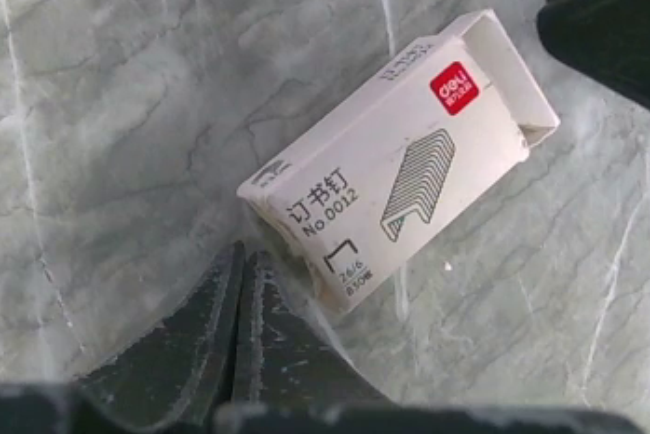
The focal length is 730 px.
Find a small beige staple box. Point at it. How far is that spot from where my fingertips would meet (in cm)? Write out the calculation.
Where the fingertips would meet: at (247, 264), depth: about 14.9 cm
Small beige staple box: at (360, 192), depth: about 14.1 cm
Ahead = object depth - fingertip depth = 14.1 - 14.9 = -0.8 cm
Right of the fingertips: about 2.2 cm
Down from the fingertips: about -1.5 cm
Straight-line distance = sqrt(ahead^2 + right^2 + down^2) = sqrt((-0.8)^2 + 2.2^2 + (-1.5)^2) = 2.8 cm
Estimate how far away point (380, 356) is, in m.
0.17
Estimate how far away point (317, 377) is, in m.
0.08
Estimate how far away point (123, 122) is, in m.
0.14
